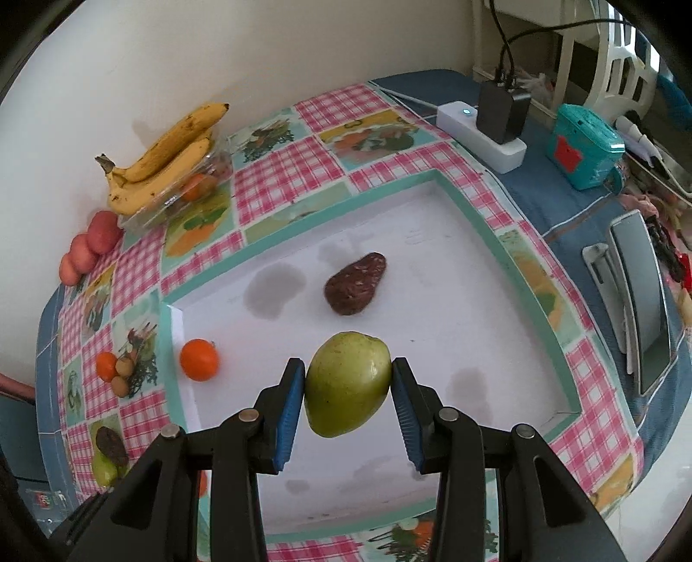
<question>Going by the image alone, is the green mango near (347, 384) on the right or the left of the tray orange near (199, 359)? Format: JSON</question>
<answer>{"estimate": "right"}</answer>
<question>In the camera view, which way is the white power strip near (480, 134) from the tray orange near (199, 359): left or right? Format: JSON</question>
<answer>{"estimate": "right"}</answer>
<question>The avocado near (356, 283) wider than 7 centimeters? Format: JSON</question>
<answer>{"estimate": false}</answer>
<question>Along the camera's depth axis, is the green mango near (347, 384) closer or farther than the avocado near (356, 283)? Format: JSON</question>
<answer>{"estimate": "closer"}</answer>
